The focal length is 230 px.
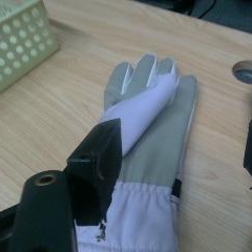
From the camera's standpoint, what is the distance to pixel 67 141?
0.278 m

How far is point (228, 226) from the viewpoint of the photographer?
19.2cm

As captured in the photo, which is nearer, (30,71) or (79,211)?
(79,211)

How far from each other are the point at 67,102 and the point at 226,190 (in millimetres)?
222

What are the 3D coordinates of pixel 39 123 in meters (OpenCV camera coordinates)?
(-0.105, -0.003, 0.301)

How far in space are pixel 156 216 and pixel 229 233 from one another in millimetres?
70

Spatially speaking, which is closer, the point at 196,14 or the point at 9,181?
the point at 9,181

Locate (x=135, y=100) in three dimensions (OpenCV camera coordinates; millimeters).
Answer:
(11, -27, 237)

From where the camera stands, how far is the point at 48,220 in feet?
0.180

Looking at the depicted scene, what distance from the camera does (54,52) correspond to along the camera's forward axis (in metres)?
0.378

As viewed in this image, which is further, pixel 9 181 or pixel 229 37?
pixel 229 37

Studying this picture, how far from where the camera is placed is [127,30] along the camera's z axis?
1.274 ft

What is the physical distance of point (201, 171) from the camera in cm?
22.5

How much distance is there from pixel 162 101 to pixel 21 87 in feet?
0.706

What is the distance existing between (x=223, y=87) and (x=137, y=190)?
18.0cm

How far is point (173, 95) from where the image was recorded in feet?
0.860

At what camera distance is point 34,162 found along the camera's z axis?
0.270 m
